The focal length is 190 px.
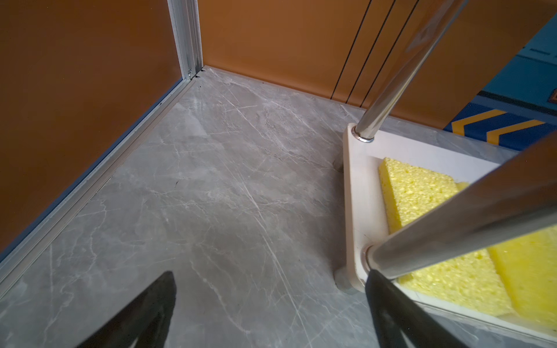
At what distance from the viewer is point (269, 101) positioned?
1.287 feet

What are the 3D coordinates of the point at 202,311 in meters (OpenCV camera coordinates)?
(-0.062, 0.119, 0.177)

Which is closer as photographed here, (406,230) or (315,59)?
(406,230)

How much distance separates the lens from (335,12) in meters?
0.359

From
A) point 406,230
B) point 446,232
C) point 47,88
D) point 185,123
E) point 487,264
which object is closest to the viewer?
point 446,232

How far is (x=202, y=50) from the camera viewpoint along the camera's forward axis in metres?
0.458

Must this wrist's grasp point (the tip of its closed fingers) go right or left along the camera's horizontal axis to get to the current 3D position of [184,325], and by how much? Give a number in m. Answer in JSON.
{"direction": "left", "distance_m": 0.075}

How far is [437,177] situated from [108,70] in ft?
1.354

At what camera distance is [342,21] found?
36.6 centimetres

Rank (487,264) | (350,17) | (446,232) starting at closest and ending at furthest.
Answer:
(446,232), (487,264), (350,17)

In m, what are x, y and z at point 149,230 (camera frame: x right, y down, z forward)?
(-0.132, 0.060, 0.212)

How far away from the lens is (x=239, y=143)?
1.019ft

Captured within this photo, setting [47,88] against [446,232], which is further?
[47,88]

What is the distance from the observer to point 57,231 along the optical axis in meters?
0.198

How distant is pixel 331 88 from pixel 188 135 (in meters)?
0.336

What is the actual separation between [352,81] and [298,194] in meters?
0.312

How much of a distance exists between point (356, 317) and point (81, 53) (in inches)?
15.54

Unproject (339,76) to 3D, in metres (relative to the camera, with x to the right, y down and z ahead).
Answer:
(0.153, -0.198, 0.435)

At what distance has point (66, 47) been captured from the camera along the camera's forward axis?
20.4cm

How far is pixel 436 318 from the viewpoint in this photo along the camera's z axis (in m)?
0.201

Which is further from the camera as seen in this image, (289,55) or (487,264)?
(289,55)

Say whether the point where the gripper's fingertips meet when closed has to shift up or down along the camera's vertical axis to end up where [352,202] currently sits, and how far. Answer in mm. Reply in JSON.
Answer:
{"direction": "up", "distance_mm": 22}

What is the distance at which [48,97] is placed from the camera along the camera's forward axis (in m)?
0.199

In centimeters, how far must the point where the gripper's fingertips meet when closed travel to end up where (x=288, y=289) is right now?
12.2

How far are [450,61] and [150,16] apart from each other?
21.62 inches

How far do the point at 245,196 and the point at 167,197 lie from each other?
0.306 feet

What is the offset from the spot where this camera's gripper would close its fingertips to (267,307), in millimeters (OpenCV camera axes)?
(-3, 71, 92)
